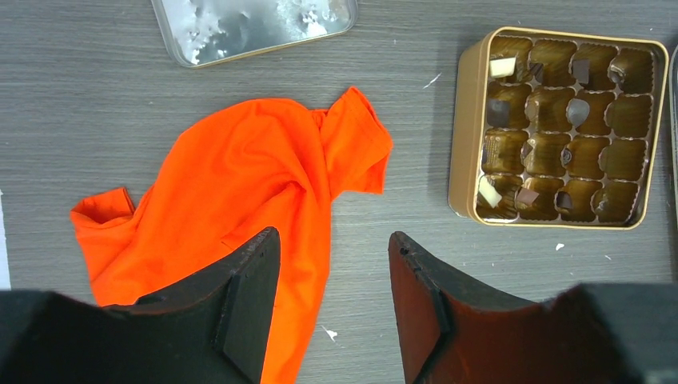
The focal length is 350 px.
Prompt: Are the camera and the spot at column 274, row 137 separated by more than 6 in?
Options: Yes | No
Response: Yes

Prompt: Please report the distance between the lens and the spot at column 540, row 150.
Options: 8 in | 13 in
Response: 13 in

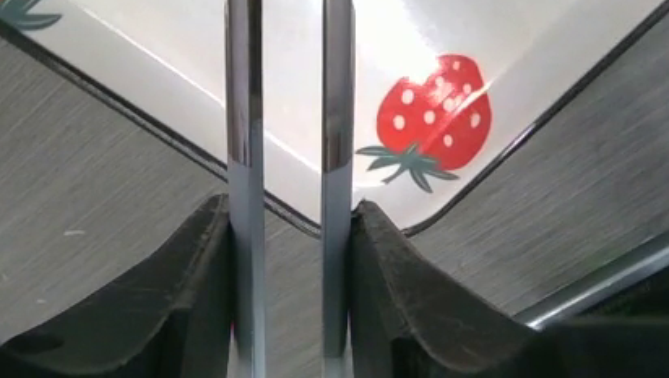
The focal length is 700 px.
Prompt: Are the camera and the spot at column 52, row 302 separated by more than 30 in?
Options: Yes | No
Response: No

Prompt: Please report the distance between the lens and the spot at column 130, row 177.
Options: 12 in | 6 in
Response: 12 in

